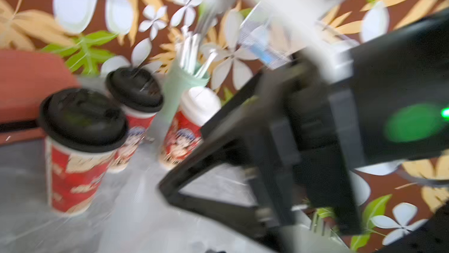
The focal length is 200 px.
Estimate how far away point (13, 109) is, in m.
0.312
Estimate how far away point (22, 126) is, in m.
0.327
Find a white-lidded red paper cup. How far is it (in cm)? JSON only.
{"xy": [199, 105], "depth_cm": 36.8}
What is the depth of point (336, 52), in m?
0.079
